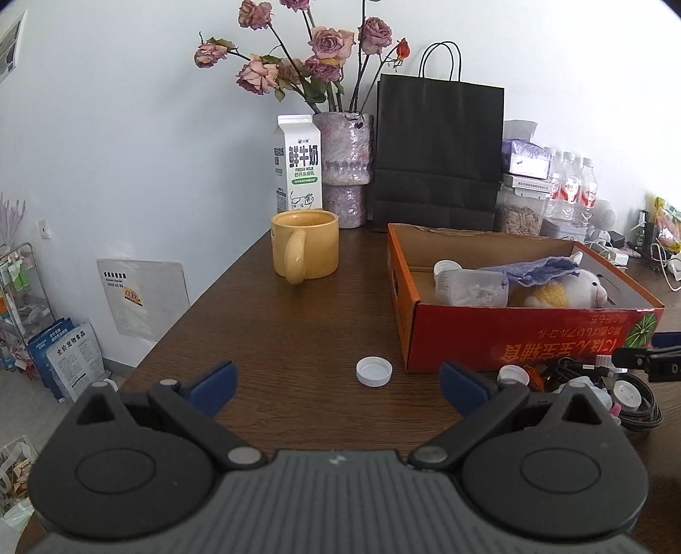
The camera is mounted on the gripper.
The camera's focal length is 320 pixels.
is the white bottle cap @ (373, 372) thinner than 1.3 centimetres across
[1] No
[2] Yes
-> [1] No
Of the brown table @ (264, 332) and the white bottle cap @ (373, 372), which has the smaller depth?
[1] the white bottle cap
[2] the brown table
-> [1] the white bottle cap
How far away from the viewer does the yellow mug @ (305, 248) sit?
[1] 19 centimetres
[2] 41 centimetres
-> [2] 41 centimetres
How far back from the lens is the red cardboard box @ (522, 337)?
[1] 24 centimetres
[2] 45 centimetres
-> [1] 24 centimetres
